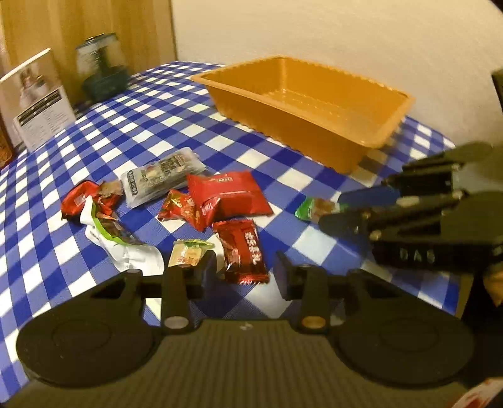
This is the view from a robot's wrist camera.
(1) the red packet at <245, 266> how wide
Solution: Approx. 26mm
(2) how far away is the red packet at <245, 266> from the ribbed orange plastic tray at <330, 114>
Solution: Approx. 292mm
